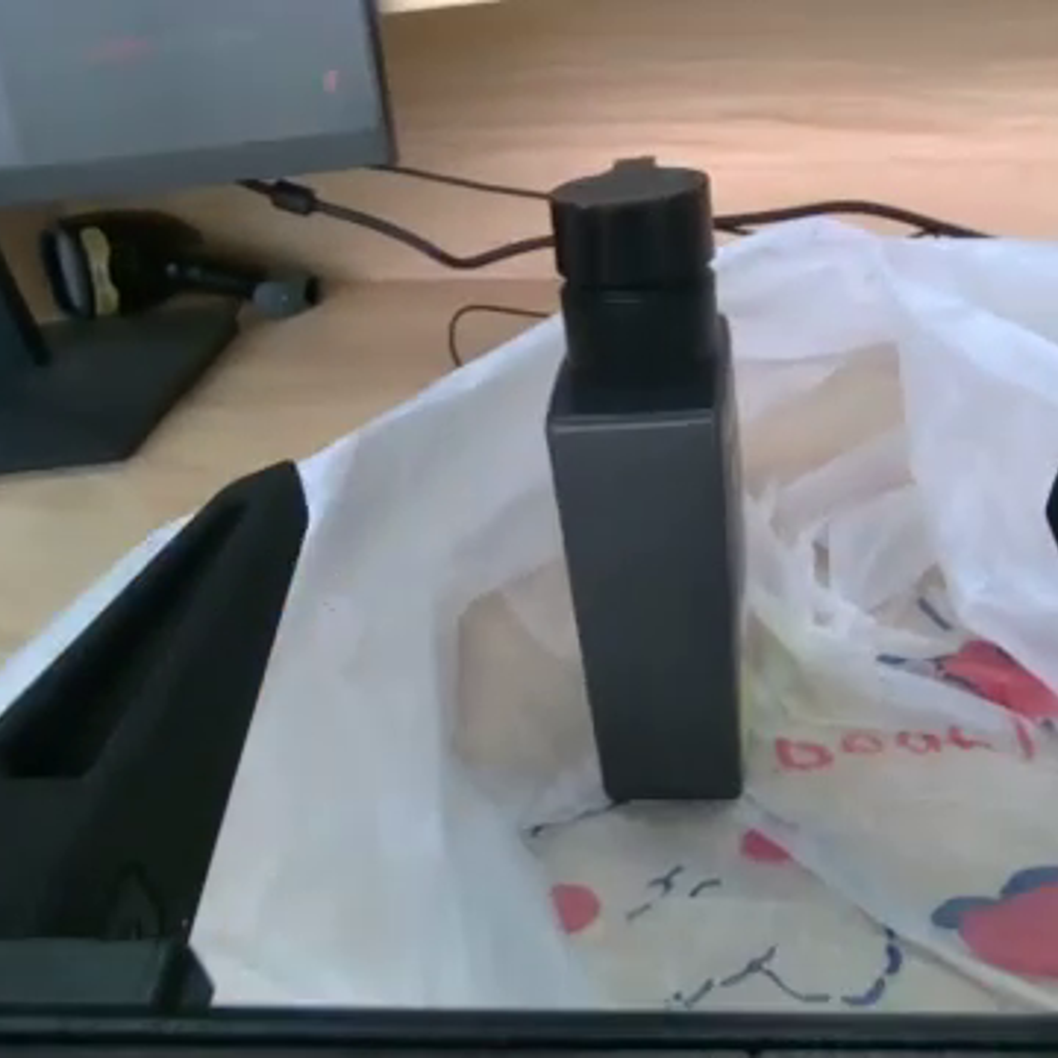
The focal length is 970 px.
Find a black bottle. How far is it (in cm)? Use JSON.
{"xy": [639, 421], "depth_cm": 17.5}
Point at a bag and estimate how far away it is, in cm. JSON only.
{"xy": [933, 871], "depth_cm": 20.8}
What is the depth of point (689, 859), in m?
0.22
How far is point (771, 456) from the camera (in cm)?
31.4
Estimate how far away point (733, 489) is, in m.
0.20
